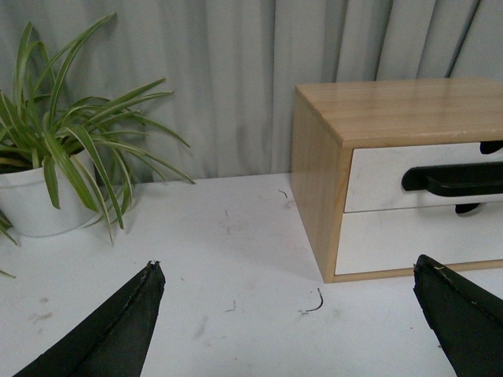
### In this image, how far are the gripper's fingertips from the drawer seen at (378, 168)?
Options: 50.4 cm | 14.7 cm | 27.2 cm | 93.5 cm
27.2 cm

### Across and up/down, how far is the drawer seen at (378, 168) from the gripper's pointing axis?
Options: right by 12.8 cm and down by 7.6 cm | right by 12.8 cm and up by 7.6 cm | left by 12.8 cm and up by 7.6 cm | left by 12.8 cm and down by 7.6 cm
right by 12.8 cm and down by 7.6 cm

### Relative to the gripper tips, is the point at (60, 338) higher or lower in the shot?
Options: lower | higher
lower

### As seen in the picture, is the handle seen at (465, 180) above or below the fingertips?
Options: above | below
above

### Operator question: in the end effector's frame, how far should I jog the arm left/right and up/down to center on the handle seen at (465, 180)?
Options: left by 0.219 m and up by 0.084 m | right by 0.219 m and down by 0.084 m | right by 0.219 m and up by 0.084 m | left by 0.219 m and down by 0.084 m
right by 0.219 m and down by 0.084 m

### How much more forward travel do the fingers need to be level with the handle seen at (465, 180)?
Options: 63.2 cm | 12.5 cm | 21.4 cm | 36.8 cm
21.4 cm

